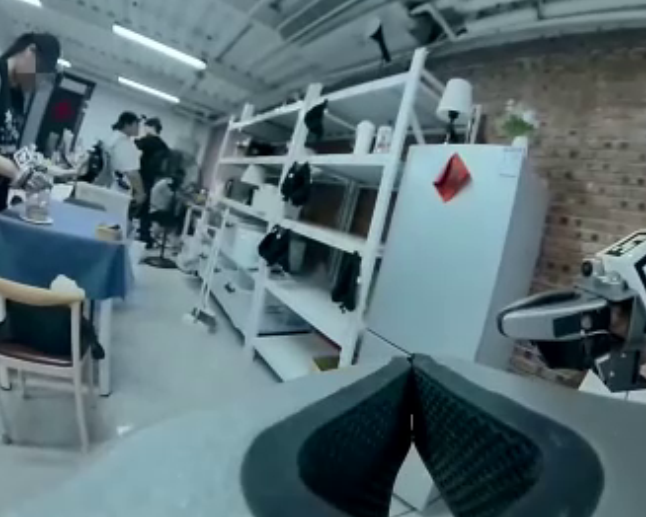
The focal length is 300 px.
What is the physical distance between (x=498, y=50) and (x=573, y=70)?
564 mm

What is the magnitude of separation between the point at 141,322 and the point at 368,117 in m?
2.221

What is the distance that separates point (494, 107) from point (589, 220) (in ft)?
2.971

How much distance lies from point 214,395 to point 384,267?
121.2 cm

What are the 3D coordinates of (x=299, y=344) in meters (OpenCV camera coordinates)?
(-0.176, 0.606, 2.151)

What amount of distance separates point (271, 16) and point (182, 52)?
1.426 m

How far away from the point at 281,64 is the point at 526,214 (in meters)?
3.804

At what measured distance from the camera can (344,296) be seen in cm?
131.6

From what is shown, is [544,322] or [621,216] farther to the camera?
[621,216]

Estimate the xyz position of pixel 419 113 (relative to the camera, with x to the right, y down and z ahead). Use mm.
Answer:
(538, -843, 1527)

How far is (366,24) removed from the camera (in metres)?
1.786

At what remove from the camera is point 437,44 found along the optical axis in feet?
5.350

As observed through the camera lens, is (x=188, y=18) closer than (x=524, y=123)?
No

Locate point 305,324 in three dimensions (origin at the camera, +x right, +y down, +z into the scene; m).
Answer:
(-0.147, 0.524, 2.420)

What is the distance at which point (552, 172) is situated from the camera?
118.0 centimetres

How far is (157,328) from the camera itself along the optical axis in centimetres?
220.9

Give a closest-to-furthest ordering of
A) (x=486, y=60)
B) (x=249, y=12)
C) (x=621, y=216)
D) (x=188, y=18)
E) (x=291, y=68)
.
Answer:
(x=621, y=216) → (x=486, y=60) → (x=249, y=12) → (x=188, y=18) → (x=291, y=68)

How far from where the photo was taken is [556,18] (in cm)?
93.7

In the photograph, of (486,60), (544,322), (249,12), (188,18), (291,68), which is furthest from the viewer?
(291,68)

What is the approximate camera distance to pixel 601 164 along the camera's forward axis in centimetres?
97.2

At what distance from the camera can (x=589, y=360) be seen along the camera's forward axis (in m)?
0.179

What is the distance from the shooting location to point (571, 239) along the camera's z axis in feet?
3.617

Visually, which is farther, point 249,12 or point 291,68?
point 291,68
